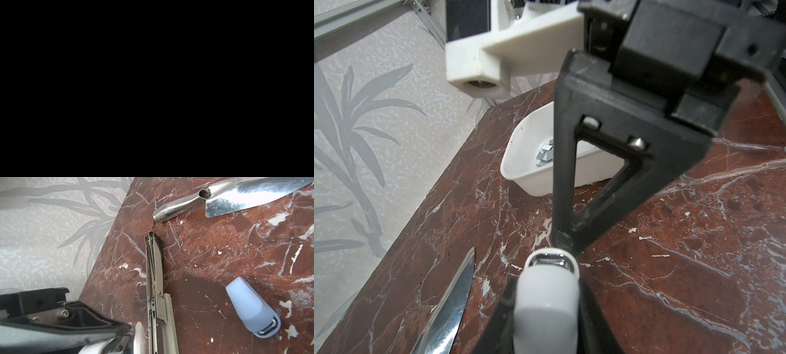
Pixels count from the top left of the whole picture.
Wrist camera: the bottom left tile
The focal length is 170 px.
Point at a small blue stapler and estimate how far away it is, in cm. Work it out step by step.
Pixel: (252, 308)
Opposite edges: (241, 320), (262, 299)
Apparent size = sqrt((262 - 241)^2 + (320 - 299)^2) = 30 px
Physical size: about 2.6 cm
Distance = focal length * physical size / apparent size = 170 * 2.6 / 30 = 14.7 cm
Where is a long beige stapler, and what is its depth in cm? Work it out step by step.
Pixel: (167, 334)
Opposite edges: (148, 326), (174, 322)
Apparent size = sqrt((174 - 148)^2 + (326 - 322)^2) = 26 px
Physical size: about 3.9 cm
Distance = focal length * physical size / apparent size = 170 * 3.9 / 26 = 25.5 cm
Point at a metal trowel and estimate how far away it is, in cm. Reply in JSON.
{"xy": [262, 185], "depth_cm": 22.3}
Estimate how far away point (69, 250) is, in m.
0.60
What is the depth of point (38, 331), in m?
0.10
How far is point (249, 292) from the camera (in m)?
0.17
